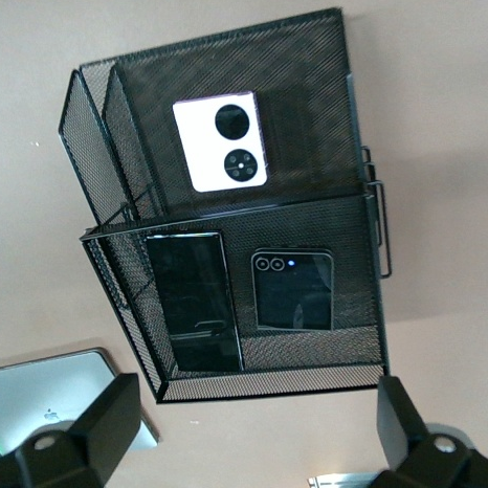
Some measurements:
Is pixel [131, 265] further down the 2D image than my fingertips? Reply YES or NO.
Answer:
NO.
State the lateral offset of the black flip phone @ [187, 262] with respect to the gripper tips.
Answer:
Left 0.081 metres.
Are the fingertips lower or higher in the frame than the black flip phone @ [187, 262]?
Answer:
Lower.
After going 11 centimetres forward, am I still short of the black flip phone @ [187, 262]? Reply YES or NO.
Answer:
YES.
